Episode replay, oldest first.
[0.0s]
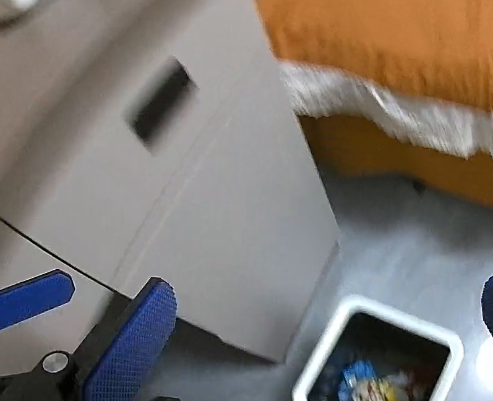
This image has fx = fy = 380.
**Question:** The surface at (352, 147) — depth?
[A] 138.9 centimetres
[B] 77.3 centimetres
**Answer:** B

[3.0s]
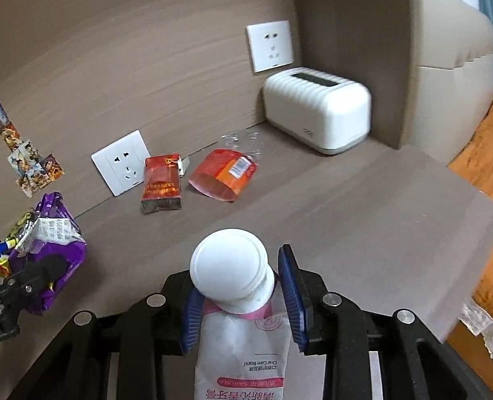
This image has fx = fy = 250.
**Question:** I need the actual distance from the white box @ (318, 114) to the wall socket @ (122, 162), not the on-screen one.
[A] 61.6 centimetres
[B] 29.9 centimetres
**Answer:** B

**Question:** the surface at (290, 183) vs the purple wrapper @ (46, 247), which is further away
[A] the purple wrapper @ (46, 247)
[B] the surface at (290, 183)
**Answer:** B

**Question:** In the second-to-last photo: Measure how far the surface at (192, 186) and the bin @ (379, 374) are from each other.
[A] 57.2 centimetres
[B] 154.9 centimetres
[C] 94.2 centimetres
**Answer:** A

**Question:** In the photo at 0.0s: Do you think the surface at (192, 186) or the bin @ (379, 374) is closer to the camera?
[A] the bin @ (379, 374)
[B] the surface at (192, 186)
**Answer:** B

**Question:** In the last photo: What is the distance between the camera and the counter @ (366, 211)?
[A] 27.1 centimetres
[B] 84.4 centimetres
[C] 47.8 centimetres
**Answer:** A

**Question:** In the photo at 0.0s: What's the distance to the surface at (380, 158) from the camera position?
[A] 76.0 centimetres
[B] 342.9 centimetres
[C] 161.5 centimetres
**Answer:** A

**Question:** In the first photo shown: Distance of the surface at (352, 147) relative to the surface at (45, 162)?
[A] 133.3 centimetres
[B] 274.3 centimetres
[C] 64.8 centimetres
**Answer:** C

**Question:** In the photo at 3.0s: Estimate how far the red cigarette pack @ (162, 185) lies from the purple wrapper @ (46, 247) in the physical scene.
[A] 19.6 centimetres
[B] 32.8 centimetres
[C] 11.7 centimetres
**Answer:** A

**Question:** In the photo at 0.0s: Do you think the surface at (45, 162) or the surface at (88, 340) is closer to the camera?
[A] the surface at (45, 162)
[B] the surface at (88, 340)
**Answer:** B

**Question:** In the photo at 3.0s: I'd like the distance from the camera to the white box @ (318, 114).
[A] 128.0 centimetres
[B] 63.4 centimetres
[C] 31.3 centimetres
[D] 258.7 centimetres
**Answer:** C

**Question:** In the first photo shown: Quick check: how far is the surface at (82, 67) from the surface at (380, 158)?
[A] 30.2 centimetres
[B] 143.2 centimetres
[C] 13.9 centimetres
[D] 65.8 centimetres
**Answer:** D

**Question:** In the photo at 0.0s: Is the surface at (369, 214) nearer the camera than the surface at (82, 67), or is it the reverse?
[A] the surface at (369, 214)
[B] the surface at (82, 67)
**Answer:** B

